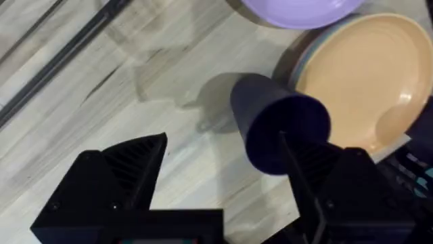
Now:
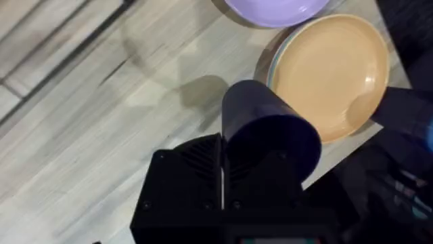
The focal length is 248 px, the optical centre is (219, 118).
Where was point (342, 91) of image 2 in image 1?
[373, 101]
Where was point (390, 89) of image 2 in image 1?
[430, 99]
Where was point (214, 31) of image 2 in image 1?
[224, 32]
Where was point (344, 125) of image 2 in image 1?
[372, 141]
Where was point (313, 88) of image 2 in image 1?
[340, 99]
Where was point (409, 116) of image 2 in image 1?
out of view
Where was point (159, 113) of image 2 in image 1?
[158, 128]
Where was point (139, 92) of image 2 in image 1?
[133, 105]
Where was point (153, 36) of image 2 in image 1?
[149, 39]
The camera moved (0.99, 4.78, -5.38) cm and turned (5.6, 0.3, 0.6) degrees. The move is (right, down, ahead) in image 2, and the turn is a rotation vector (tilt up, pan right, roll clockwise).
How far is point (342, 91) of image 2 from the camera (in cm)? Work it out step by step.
Same point in image 1: (373, 101)
Lens distortion: small
With the camera's turn undone = (373, 101) rotated by (-5.6, -0.3, -0.6) degrees = (371, 124)
Disparity in y = 124 - 91 = 33 px
Pixels from centre = 124 - 118 = 6 px
Depth = (focal length * move down - pixels from centre * move ahead) / disparity = (248 * 4.78 - 6 * (-5.38)) / 33 = (1185.44 - (-32.28)) / 33 = 1217.72 / 33 = 36.9 cm
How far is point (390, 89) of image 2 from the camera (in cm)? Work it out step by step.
Same point in image 1: (430, 99)
Lens distortion: small
With the camera's turn undone = (430, 99) rotated by (-5.6, -0.3, -0.6) degrees = (427, 121)
Disparity in x = 427 - 390 = 37 px
Pixels from centre = 427 - 219 = 208 px
Depth = (focal length * move right - pixels from centre * move ahead) / disparity = (248 * 0.99 - 208 * (-5.38)) / 37 = (245.52 - (-1119.04)) / 37 = 1364.56 / 37 = 36.9 cm
